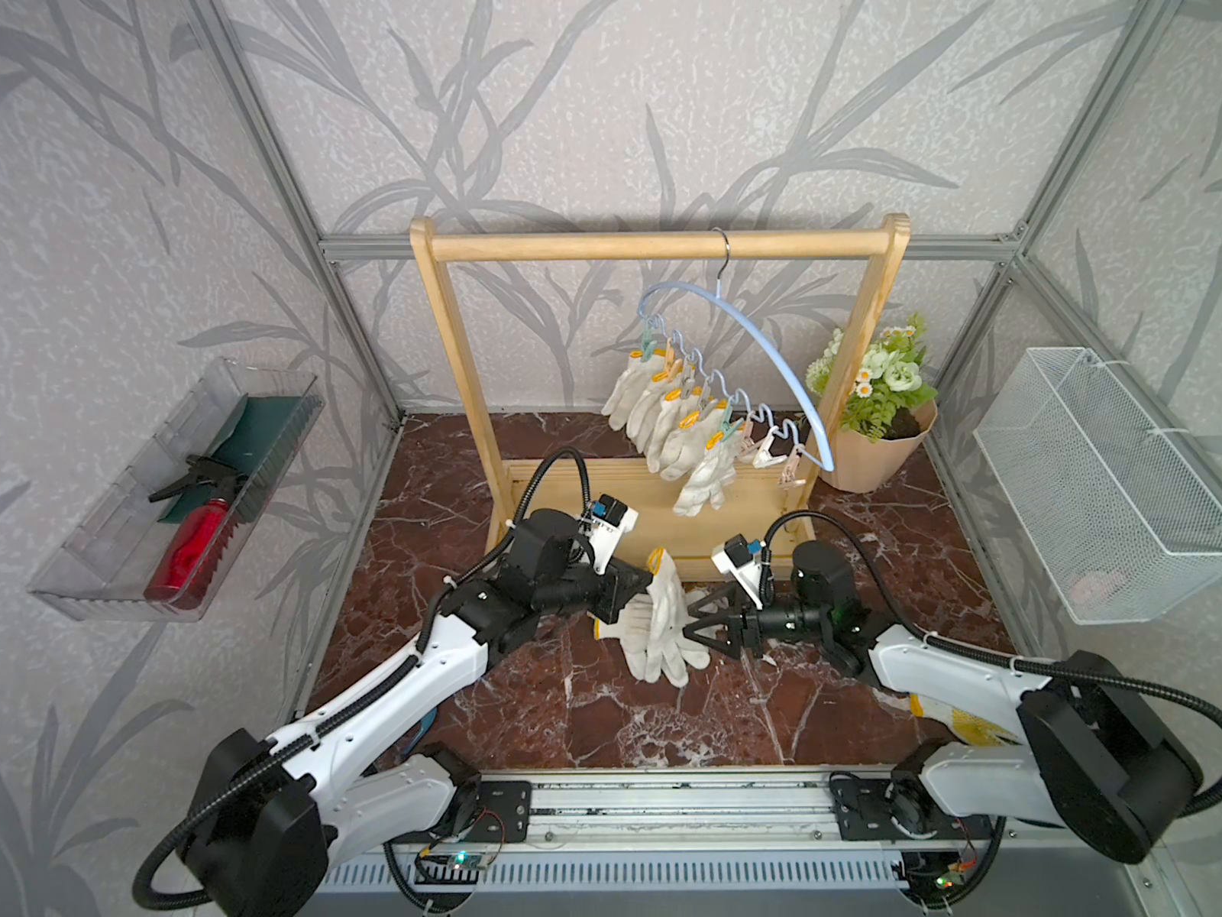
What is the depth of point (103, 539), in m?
0.596
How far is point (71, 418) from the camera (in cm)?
57.1
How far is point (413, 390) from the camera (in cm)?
122.8
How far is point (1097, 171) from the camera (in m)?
0.824
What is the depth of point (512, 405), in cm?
127.2
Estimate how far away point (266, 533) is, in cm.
86.0
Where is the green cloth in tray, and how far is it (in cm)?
(249, 445), 73.8 cm
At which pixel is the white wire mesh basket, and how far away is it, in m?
(1132, 536), 0.626 m
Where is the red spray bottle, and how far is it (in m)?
(184, 571), 0.571 m
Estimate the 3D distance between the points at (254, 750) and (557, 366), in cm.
88.3
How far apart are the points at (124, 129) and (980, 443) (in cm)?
120.7
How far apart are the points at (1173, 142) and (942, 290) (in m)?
0.367
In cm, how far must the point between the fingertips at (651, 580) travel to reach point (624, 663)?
19.6
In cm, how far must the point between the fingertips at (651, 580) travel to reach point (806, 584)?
20.2
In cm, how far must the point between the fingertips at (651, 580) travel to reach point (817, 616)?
21.6
